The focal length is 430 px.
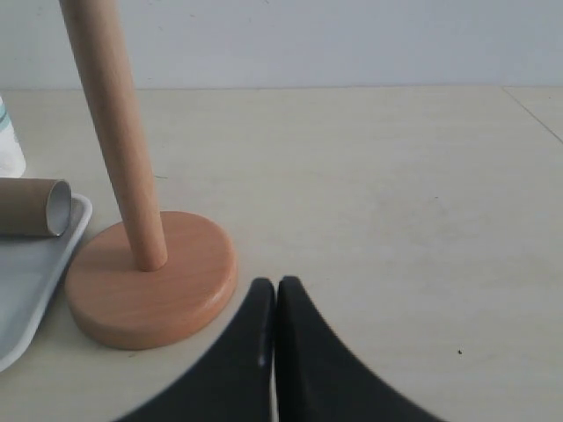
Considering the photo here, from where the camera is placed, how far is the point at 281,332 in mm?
94

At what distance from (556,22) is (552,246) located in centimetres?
40.0

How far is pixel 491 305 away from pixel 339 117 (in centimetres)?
32.6

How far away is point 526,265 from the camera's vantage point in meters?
0.36

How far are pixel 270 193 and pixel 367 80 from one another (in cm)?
31.1

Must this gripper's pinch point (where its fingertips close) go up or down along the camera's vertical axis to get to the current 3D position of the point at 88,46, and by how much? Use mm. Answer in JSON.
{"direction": "up", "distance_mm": 102}

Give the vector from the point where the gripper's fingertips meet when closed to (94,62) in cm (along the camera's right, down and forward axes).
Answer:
(-9.2, -9.6, 9.7)

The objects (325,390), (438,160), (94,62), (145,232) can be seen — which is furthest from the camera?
(438,160)

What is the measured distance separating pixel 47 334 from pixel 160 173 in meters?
0.21

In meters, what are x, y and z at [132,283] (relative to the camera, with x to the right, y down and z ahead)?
(-0.107, 0.067, 0.317)

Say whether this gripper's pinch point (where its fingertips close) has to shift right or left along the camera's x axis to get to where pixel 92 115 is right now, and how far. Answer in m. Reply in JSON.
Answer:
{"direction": "left", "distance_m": 0.104}

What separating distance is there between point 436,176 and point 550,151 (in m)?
0.15

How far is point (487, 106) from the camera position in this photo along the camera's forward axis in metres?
0.60

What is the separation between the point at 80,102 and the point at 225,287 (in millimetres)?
446

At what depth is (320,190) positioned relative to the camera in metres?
0.45

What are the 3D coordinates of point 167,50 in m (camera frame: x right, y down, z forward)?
(-0.162, -0.204, 0.628)

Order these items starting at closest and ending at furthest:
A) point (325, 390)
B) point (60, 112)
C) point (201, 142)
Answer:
point (325, 390), point (201, 142), point (60, 112)

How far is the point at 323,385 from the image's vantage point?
0.07 m

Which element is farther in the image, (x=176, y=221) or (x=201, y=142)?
(x=201, y=142)

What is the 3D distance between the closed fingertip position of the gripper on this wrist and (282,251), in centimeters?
25.4

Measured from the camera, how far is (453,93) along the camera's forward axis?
25.13 inches

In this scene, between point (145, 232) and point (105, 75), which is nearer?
point (105, 75)

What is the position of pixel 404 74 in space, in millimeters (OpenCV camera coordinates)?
(186, -177, 654)

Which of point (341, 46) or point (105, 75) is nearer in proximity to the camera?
point (105, 75)

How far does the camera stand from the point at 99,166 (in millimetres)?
487

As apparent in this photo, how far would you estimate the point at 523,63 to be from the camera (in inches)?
25.45

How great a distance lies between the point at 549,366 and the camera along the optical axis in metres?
0.28
